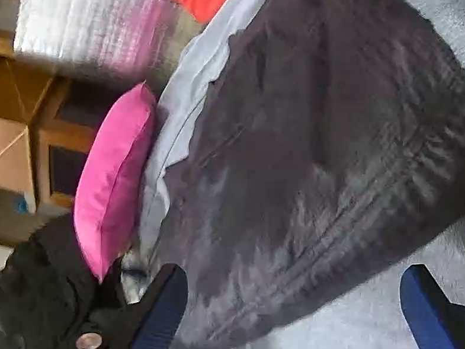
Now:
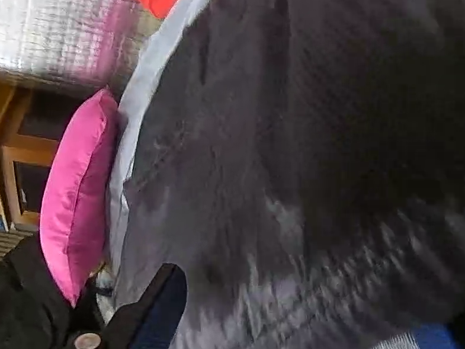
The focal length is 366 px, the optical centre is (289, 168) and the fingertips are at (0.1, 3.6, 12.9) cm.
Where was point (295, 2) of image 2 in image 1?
[335, 45]
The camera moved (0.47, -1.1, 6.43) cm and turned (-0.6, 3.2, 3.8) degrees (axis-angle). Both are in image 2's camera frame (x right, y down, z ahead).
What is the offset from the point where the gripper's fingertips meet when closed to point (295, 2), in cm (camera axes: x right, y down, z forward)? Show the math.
Same point in image 1: (335, 45)
Lens distortion: too large to triangulate
Estimated depth ≈ 12.0 cm
Right of the camera ≈ 0.2 cm
Down from the camera ≈ -5.9 cm
From the fingertips = (right, down, depth) − fingertips = (0.2, -5.9, 12.0) − (0.1, 3.6, 12.9) = (0.1, -9.5, -0.9) cm
Would the fingertips close on that exact spot? no
